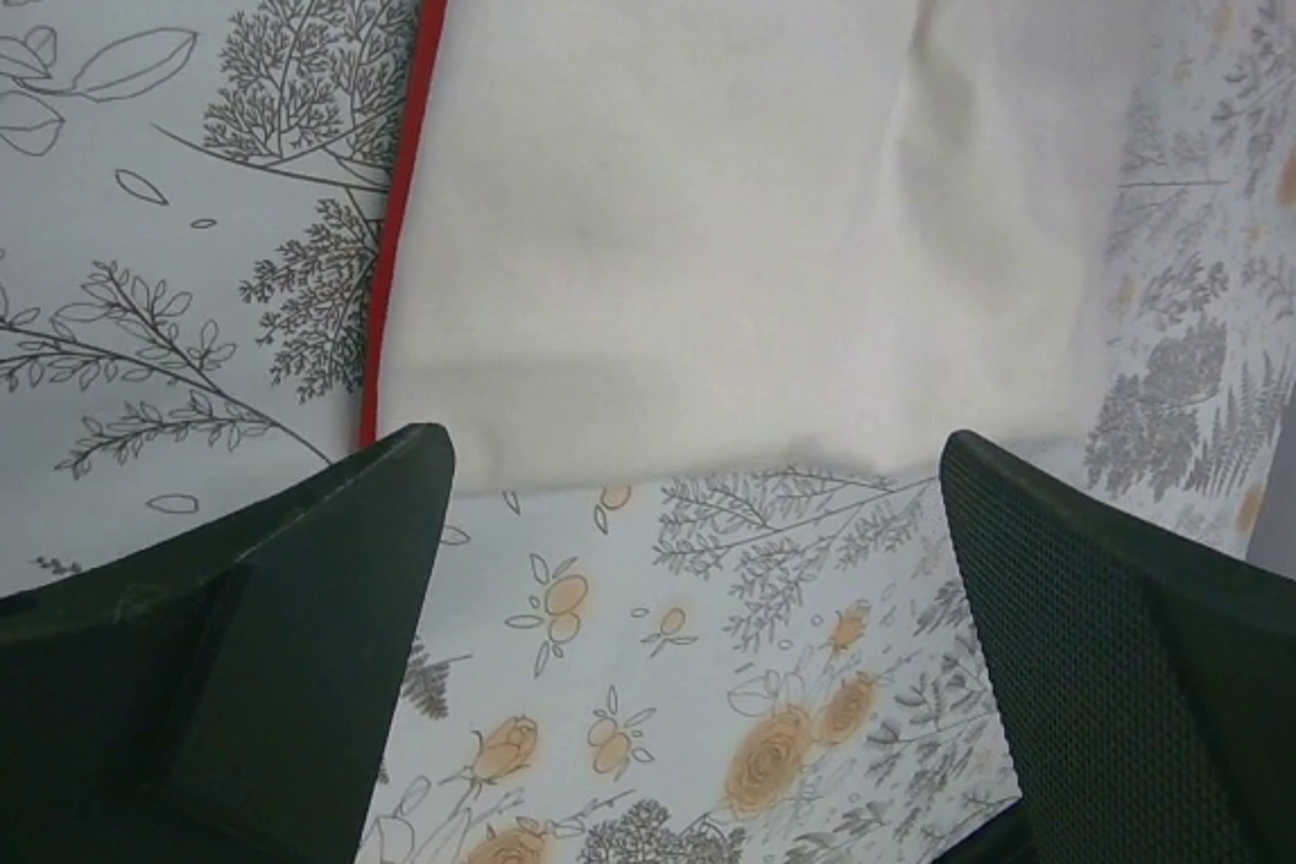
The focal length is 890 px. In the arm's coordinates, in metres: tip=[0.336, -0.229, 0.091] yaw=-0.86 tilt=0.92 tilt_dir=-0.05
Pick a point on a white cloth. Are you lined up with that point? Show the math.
White cloth: at (772, 150)
Going straight down, the gripper lands at: (519, 374)
Gap right in the image ≈ 0.063 m
Gap up in the image ≈ 0.044 m
Image right, in the arm's axes = (cos(yaw), sin(yaw)) = (cos(-0.86), sin(-0.86)) = (0.652, -0.758)
Image up, in the arm's axes = (-sin(yaw), cos(yaw)) = (0.758, 0.652)
Move = gap right × image right + gap up × image up = 0.063 × (0.652, -0.758) + 0.044 × (0.758, 0.652) = (0.074, -0.019) m
Goal = tip + move = (0.336, -0.229) + (0.074, -0.019) = (0.410, -0.248) m
Length of the move = √(0.074² + (-0.019)²) = 0.076 m
Lined up (within 0.02 m)? 0.076 ≥ 0.02, so no
